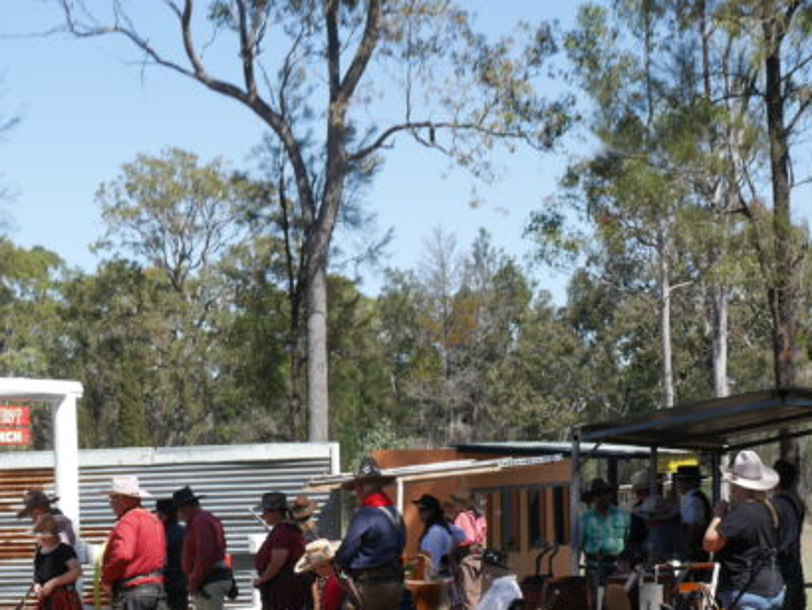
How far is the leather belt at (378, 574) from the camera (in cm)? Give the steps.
Edge pixels: (351, 573), (404, 573)
Actual size ≈ 38.2 cm
Size in pixels = 404 − 351 = 53 px
Focal length ≈ 2730 px
Depth = focal length × actual size / size in pixels = 2730 × 38.2 / 53 = 1967.7 cm
